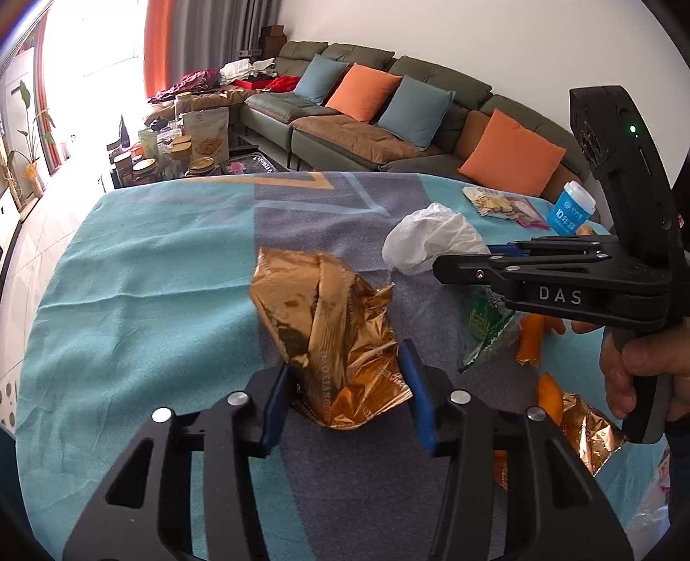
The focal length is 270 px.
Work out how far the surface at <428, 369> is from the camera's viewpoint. approx. 93 mm
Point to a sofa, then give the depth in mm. <359, 136>, 1176 mm
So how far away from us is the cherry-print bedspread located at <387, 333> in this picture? I can't answer that: there isn't a cherry-print bedspread in the photo.
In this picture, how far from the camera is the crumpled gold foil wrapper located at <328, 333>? approx. 100 mm
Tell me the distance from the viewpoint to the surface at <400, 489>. approx. 89 mm
